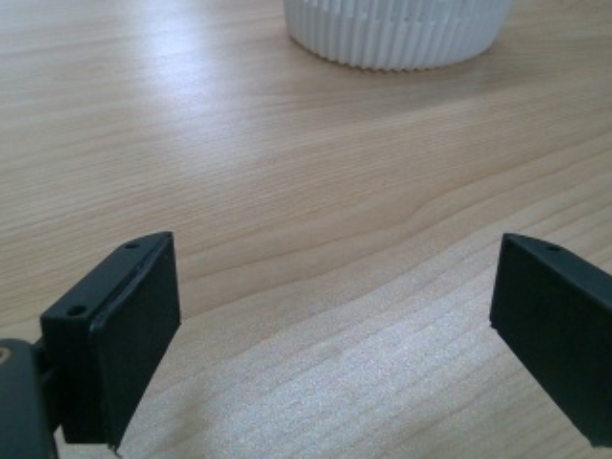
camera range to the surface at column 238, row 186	7 in.
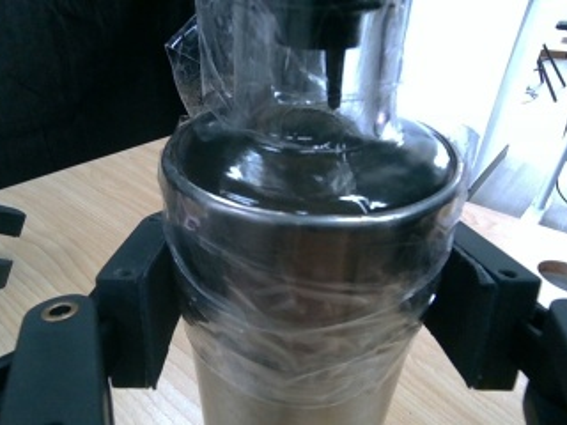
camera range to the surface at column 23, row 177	45 in.
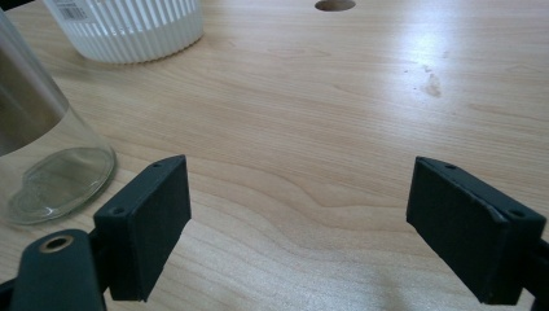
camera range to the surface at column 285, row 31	12 in.
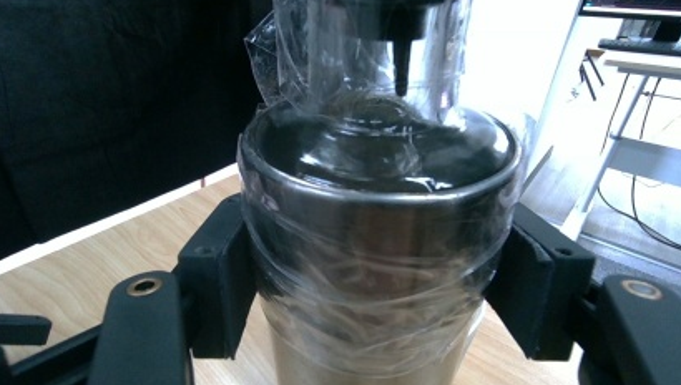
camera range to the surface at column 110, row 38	40 in.
